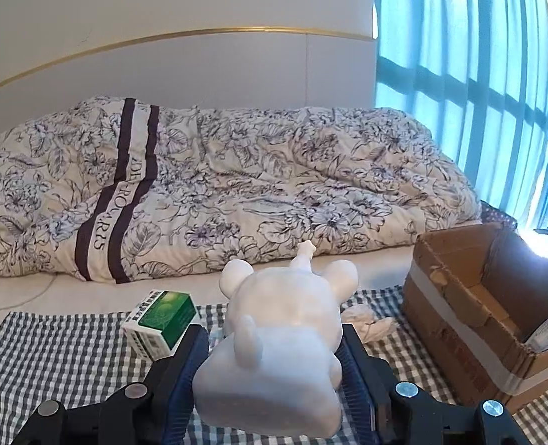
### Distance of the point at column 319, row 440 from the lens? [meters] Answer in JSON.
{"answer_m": 0.286}

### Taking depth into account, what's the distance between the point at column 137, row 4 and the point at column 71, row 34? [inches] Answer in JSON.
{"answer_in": 12.6}

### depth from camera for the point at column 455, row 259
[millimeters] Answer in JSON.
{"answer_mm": 458}

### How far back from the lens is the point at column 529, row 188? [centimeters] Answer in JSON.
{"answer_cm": 168.8}

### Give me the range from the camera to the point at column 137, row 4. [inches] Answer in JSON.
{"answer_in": 37.6}

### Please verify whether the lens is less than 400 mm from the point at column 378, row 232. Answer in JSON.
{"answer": false}

